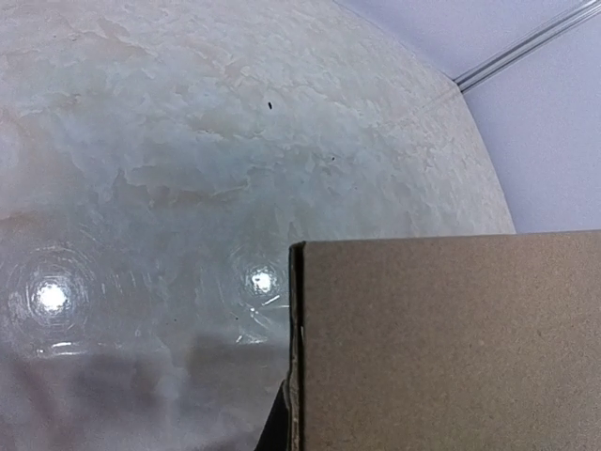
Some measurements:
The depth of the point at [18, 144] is 12.2 centimetres.
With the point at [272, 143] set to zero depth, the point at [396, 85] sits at 17.7 centimetres.
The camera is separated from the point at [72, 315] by 12.0 centimetres.
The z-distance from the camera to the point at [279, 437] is 6.2 centimetres.
